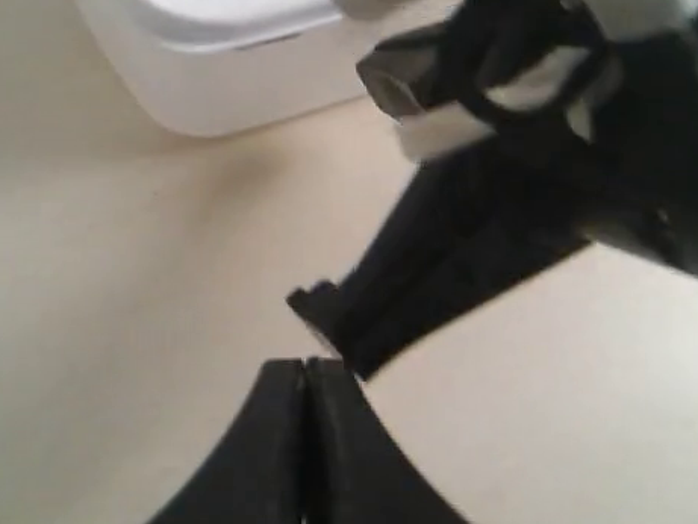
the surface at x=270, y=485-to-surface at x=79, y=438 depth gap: 123 millimeters
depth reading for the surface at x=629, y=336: 257 millimeters
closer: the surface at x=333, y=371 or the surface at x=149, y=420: the surface at x=333, y=371
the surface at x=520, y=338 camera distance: 248 millimeters
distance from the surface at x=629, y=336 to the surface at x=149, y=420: 157 millimeters
